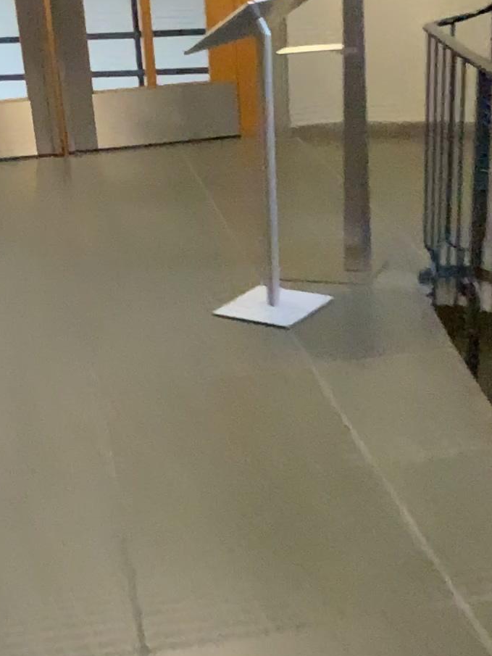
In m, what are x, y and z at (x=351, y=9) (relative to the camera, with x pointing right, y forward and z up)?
(0.37, 4.16, 1.11)

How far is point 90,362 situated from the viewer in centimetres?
383

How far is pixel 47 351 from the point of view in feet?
12.9

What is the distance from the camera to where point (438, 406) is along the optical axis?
11.0ft

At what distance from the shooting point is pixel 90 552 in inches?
108

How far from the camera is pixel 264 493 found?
2952 mm

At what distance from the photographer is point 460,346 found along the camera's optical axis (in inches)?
146

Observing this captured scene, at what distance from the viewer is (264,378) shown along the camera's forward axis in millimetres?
3621

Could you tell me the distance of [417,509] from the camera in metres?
2.83

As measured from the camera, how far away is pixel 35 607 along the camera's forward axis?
2534 mm
